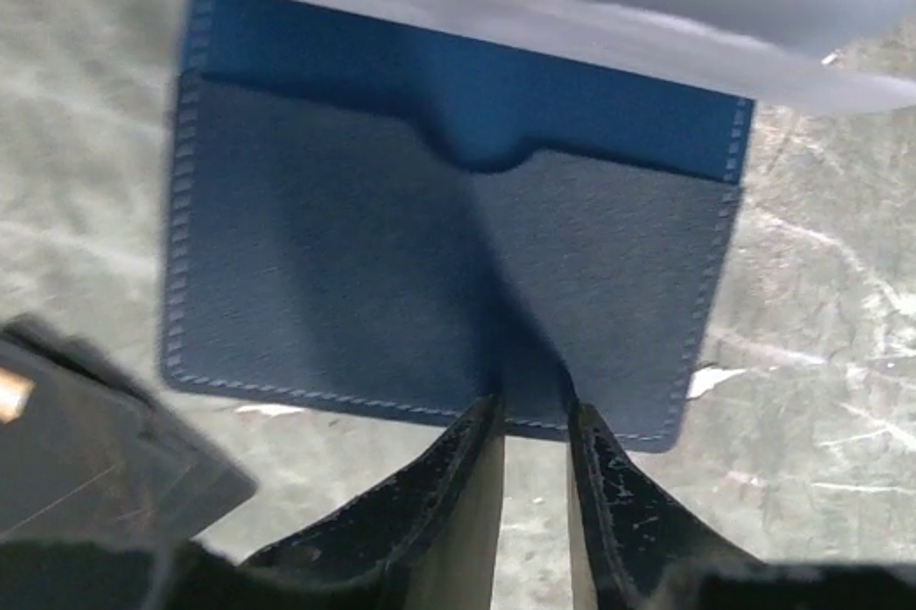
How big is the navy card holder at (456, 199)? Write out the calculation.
Actual size ≈ 10.7 cm
Edges: (171, 183), (719, 263)
Size in the image = √((719 - 171)² + (263 - 183)²) = 554 px
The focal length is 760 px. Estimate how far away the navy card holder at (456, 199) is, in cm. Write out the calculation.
Depth = focal length × actual size / size in the image = 760 × 10.7 / 554 = 14.7 cm
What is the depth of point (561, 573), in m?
0.205
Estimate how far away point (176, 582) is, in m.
0.034
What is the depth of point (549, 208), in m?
0.148
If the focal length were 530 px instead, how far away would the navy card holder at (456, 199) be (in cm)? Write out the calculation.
Depth = focal length × actual size / size in the image = 530 × 10.7 / 554 = 10.2 cm
